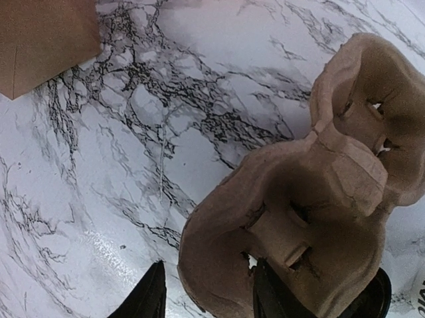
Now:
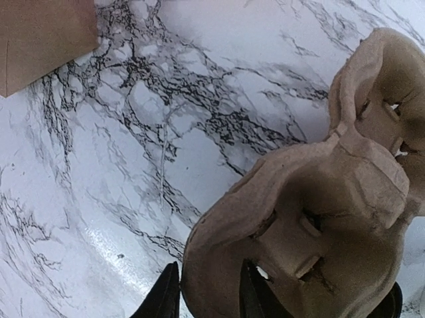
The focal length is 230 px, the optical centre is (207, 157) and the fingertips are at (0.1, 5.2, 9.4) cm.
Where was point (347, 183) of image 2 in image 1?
[326, 176]
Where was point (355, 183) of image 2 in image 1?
[333, 175]
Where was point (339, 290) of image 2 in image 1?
[325, 276]
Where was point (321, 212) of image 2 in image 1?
[306, 204]
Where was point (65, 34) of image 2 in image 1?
[70, 40]
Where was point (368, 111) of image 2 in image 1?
[351, 111]
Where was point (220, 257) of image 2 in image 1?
[213, 245]
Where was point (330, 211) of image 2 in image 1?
[314, 202]
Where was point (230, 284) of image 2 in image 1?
[224, 270]
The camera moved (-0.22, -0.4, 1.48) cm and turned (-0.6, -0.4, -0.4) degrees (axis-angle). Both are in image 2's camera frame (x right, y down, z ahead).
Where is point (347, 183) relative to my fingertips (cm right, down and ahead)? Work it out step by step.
In image 1: (326, 176)
Lens distortion: too large to triangulate
Depth by eye: about 9.3 cm
Right of the camera: about 6.5 cm
Down from the camera: about 1.2 cm
Offset = (right, down, depth) - fingertips = (6.5, 1.2, 9.3) - (0.1, 5.2, 9.4) = (6.4, -4.0, -0.1) cm
Would closing now pinch that exact spot? no
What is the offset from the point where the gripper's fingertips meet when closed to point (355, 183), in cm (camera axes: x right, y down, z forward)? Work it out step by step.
In image 1: (333, 175)
Lens distortion: too large to triangulate
Depth by eye: about 9.1 cm
Right of the camera: about 6.9 cm
Down from the camera: about 1.2 cm
Offset = (right, down, depth) - fingertips = (6.9, 1.2, 9.1) - (0.1, 5.2, 9.4) = (6.8, -4.0, -0.3) cm
Would closing now pinch that exact spot? no
